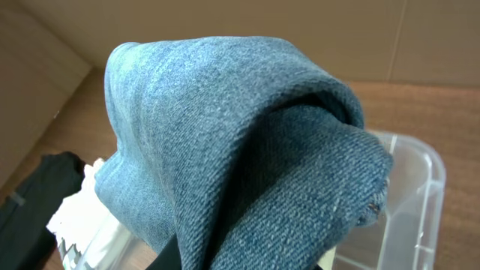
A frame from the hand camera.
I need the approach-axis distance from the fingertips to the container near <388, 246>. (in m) 0.113 m
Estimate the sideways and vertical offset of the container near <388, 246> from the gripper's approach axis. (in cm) 16.0 cm right and 14.4 cm down
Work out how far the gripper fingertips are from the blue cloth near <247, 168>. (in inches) 1.5 in
